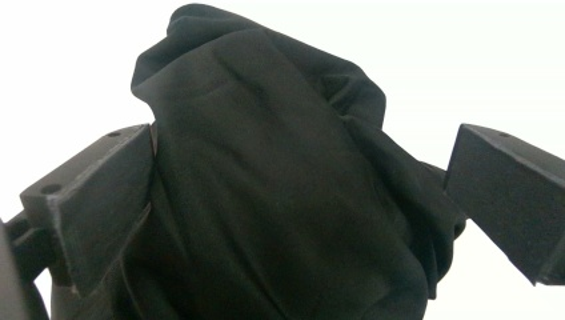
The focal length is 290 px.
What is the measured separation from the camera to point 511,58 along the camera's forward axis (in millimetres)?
219

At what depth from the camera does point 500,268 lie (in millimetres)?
161

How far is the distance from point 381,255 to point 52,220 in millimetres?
89

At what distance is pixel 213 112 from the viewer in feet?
0.333

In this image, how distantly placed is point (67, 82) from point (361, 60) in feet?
0.624

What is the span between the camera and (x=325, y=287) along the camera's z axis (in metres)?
0.090

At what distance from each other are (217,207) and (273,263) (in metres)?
0.023

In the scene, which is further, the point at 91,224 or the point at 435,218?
the point at 435,218

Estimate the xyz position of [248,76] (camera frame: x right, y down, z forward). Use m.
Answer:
(-0.014, -0.034, 0.117)

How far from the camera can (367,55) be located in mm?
204

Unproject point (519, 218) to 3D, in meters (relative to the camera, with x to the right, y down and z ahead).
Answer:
(0.056, 0.014, 0.068)

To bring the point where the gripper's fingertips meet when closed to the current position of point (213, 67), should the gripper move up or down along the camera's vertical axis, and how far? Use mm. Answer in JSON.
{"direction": "up", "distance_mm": 33}

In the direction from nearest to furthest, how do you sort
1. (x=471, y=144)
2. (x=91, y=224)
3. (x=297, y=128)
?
(x=91, y=224) < (x=471, y=144) < (x=297, y=128)

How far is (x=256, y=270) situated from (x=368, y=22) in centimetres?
20.4

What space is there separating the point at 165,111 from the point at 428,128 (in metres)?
0.161

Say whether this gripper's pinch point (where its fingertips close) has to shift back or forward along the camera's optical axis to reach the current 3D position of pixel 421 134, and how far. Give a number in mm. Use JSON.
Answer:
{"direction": "forward", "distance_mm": 78}

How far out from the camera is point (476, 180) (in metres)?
0.080

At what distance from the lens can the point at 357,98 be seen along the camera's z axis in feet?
0.432

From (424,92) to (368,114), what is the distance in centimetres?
9.6

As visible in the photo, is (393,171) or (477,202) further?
(393,171)

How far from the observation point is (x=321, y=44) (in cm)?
20.4

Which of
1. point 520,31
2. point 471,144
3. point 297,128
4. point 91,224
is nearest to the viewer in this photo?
point 91,224

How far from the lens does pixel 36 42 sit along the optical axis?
18.4cm

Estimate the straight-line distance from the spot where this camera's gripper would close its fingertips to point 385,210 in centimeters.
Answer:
4.1

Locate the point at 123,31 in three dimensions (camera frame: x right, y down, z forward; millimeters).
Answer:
(-108, -87, 194)

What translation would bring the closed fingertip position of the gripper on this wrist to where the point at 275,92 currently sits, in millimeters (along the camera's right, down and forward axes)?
(-8, -22, 7)
